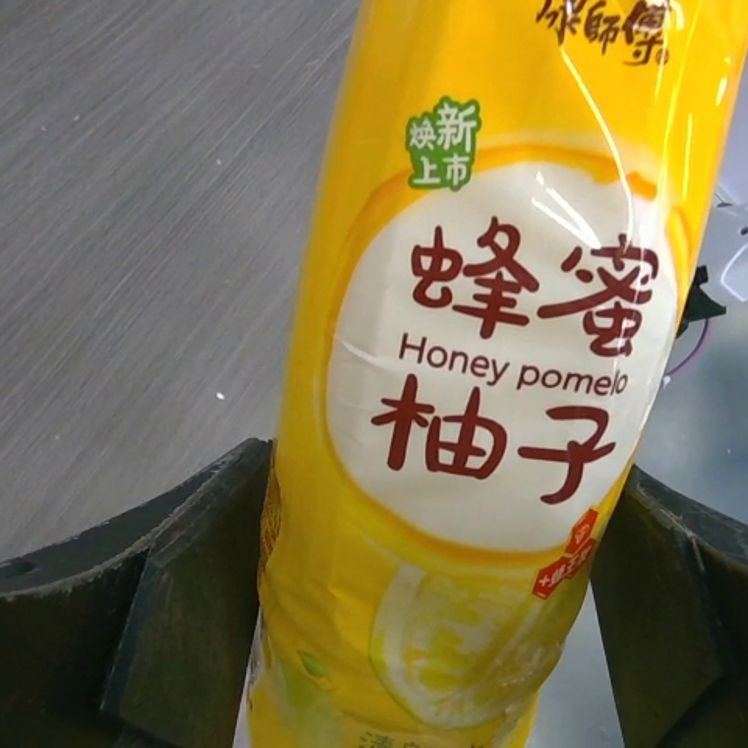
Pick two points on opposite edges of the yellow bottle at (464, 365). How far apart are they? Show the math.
Real size ≈ 5.9 cm
Opposite edges: (293, 325), (649, 410)
Size in the image = √((649 − 293)² + (410 − 325)²) = 366 px
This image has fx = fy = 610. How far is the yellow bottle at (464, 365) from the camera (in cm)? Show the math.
Distance from the camera = focal length × real size ÷ size in the image = 610 × 5.9 ÷ 366 = 9.8 cm
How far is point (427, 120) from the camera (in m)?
0.085
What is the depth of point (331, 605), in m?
0.101
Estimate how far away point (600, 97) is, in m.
0.082
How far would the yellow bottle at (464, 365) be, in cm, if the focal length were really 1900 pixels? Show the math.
Distance from the camera = focal length × real size ÷ size in the image = 1900 × 5.9 ÷ 366 = 30.6 cm
